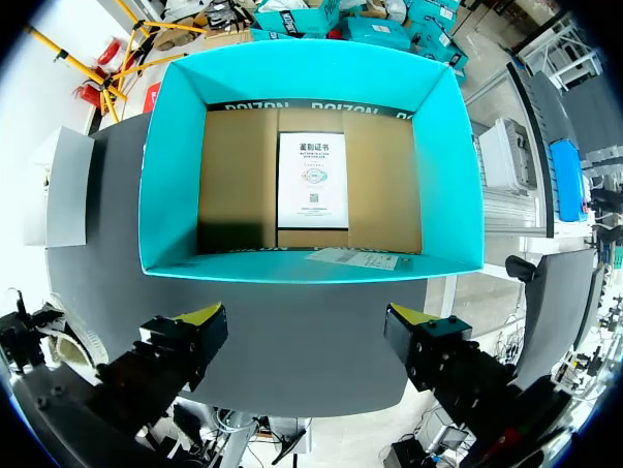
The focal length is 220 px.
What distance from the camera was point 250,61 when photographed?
22.3 centimetres

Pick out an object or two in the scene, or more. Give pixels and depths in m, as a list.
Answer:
- printed card [311,180]: 0.348 m

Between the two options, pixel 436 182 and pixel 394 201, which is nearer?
pixel 436 182

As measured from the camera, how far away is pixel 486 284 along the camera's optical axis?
1116 mm

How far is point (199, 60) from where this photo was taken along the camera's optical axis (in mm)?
199

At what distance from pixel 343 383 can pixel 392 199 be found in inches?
14.48

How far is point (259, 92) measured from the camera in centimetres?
29.3

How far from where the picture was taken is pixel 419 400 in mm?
1116

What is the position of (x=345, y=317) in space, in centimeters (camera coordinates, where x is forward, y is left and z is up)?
(35.6, -5.9, -14.5)

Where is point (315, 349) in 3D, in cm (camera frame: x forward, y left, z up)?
(35.6, -0.8, -21.0)

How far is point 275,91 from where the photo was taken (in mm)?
294

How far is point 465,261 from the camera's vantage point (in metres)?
0.238

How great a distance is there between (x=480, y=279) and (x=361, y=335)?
51.09 inches

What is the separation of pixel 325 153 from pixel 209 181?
0.205m

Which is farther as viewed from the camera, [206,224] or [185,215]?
[206,224]

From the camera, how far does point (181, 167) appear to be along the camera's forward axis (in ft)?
0.893

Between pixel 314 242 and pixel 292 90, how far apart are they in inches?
9.92

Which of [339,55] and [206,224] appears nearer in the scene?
[339,55]
